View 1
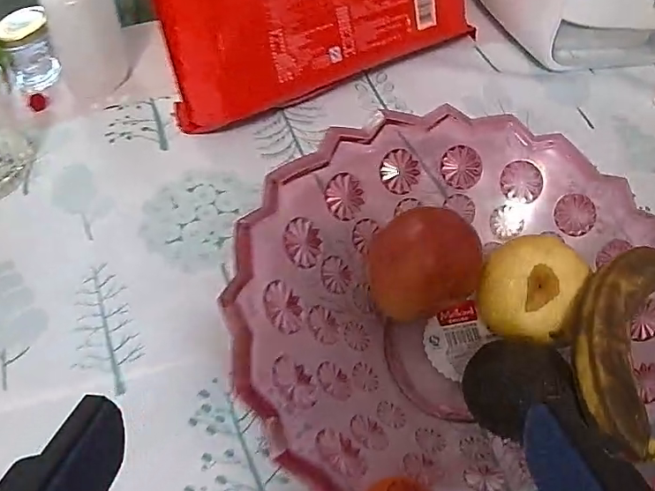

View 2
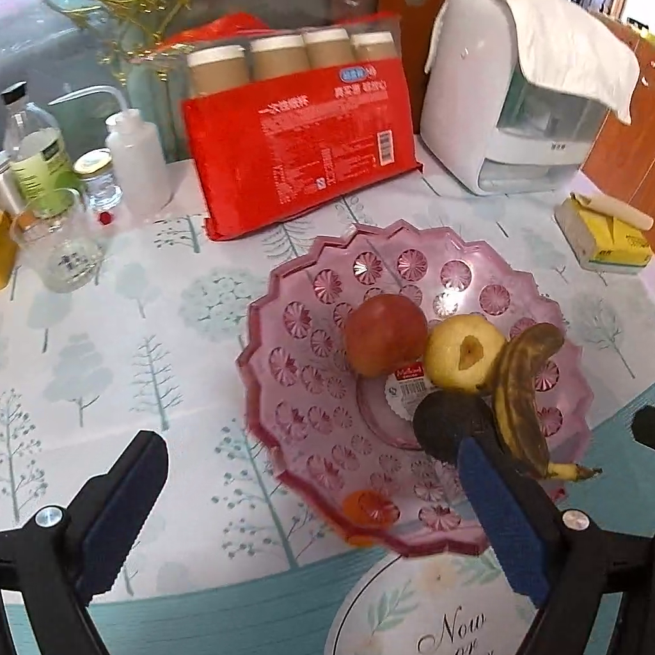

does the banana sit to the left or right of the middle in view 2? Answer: right
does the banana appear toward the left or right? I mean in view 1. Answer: right
